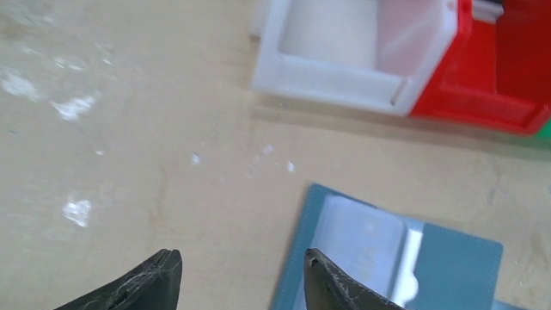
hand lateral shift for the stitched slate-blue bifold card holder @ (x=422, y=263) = Right by 13 centimeters.
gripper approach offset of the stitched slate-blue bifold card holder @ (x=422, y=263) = 7 centimeters.
